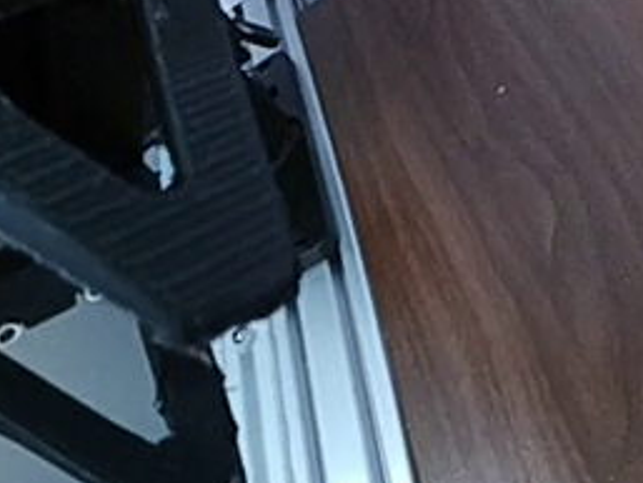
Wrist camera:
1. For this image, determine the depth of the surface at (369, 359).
39.3 cm.
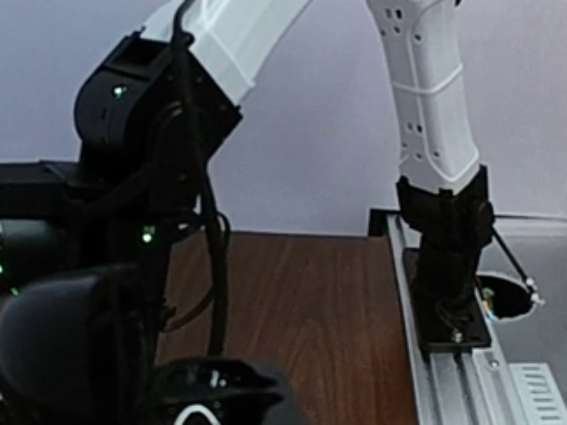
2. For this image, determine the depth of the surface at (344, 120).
77.5 cm.
